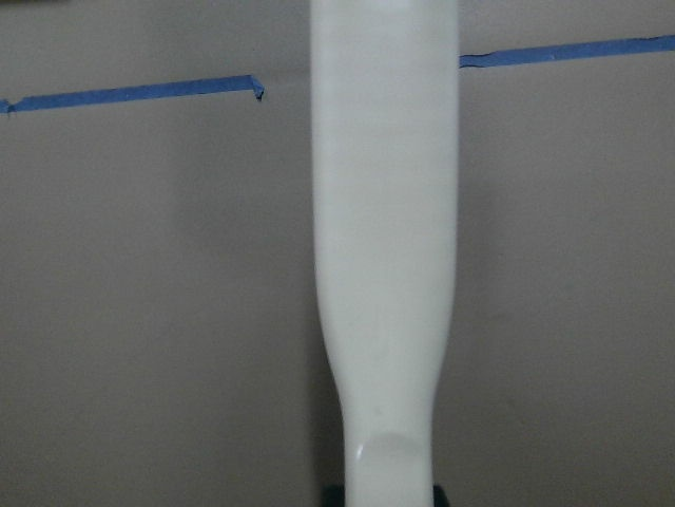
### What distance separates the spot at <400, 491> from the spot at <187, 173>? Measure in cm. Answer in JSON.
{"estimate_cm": 27.5}

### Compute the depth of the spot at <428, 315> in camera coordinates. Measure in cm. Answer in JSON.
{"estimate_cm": 12.6}

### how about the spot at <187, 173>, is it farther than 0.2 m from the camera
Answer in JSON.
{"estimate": true}

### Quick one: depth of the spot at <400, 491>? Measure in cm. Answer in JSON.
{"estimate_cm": 12.6}

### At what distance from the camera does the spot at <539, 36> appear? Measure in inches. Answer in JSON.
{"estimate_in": 12.7}

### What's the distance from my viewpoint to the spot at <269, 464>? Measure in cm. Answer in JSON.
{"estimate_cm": 34.1}

